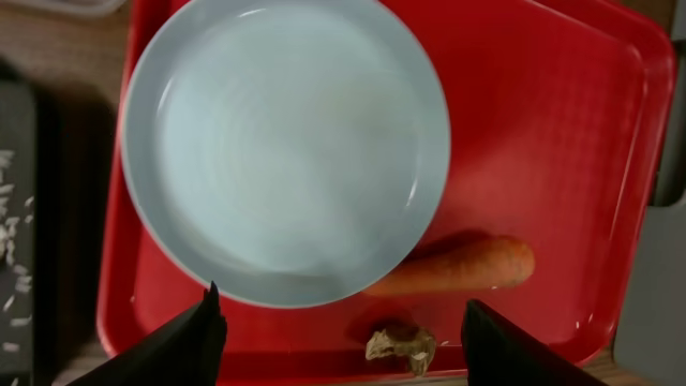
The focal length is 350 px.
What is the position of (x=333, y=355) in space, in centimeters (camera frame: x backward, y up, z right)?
(-23.7, -11.0, -0.7)

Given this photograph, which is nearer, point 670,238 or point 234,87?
point 234,87

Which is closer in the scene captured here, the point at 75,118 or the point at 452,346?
the point at 75,118

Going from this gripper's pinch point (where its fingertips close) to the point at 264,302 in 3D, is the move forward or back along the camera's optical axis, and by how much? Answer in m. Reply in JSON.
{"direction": "forward", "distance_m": 0.105}

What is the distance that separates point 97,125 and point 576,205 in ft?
1.157

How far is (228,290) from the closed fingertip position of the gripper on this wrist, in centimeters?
12.0

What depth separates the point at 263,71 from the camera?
0.198m

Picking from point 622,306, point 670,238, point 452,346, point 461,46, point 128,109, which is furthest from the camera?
point 622,306

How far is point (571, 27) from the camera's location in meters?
0.271

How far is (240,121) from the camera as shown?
0.198 meters

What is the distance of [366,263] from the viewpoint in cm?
22.4

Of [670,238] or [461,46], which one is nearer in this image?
[461,46]

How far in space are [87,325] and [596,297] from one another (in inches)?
15.72

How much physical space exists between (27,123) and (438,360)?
292 millimetres

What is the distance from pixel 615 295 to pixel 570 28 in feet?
0.780

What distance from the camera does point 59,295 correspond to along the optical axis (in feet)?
0.597

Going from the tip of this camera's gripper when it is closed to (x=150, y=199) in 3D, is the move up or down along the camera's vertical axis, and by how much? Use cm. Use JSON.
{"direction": "up", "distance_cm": 3.1}

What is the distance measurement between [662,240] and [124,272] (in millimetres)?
426

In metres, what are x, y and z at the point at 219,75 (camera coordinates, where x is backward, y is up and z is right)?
(-0.191, 0.065, -0.069)

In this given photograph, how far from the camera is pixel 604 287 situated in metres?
0.319

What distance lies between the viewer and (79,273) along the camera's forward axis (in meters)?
0.184

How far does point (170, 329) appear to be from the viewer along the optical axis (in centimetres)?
7.3

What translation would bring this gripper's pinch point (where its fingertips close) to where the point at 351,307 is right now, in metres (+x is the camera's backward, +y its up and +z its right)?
(-0.144, -0.044, 0.006)

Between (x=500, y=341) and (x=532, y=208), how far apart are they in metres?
0.243

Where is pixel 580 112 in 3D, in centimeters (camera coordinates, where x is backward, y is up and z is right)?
(-28.6, 6.8, 19.6)

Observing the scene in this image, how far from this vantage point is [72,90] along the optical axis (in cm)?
17.3

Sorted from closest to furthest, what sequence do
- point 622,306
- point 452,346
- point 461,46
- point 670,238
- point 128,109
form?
point 128,109
point 461,46
point 452,346
point 670,238
point 622,306
